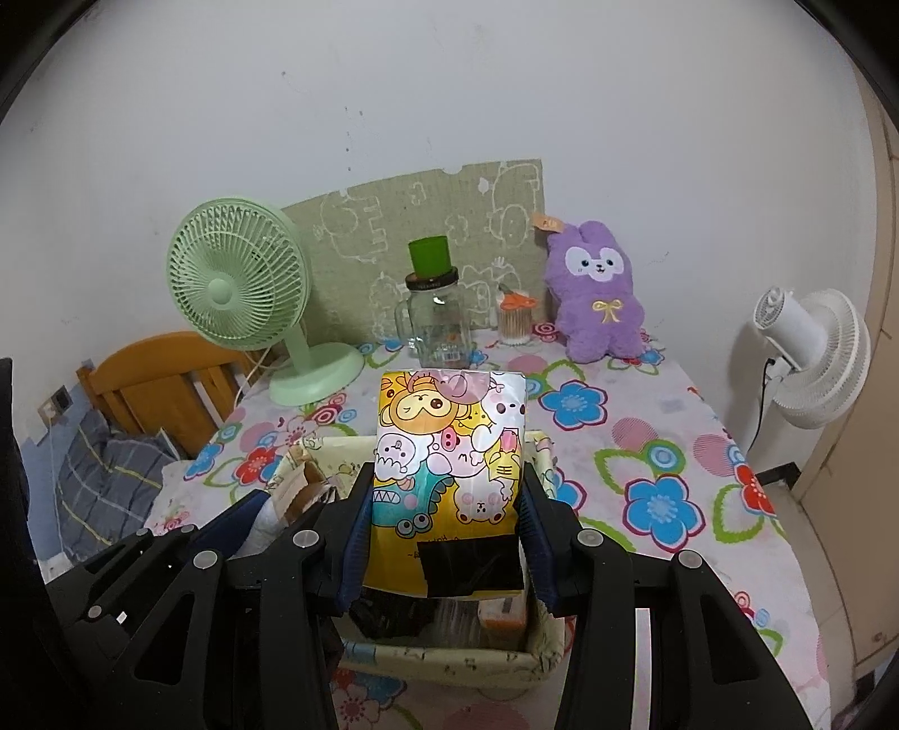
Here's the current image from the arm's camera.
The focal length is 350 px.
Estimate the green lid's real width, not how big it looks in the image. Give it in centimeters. about 4.8 cm
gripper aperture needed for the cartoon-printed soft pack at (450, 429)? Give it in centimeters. about 4.3 cm
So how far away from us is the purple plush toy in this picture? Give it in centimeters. about 43.6 cm
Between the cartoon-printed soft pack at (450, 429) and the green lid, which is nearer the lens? the cartoon-printed soft pack
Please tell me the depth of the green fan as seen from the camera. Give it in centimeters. about 33.8 cm
